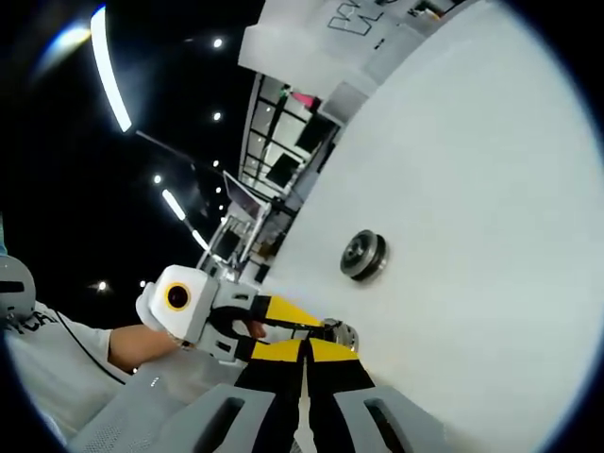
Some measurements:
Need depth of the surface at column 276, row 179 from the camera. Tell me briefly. The surface at column 276, row 179 appears at a camera distance of 274.2 centimetres.
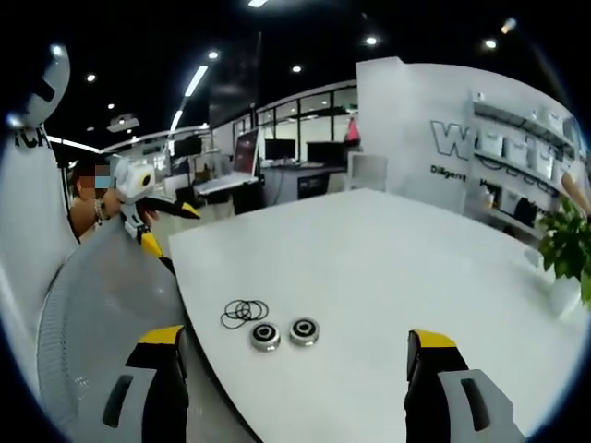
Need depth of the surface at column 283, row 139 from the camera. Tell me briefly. The surface at column 283, row 139 appears at a camera distance of 268.9 centimetres.
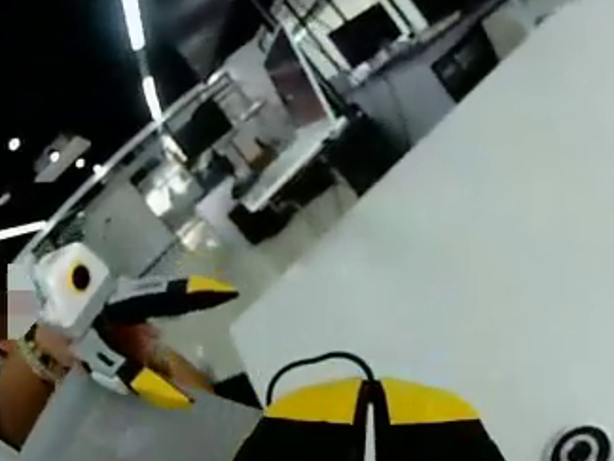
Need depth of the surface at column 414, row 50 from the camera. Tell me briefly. The surface at column 414, row 50 appears at a camera distance of 215.4 centimetres.
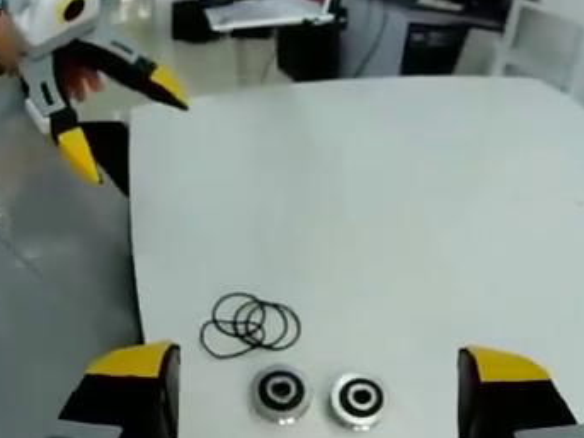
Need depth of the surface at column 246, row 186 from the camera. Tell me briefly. The surface at column 246, row 186 appears at a camera distance of 41.8 centimetres.
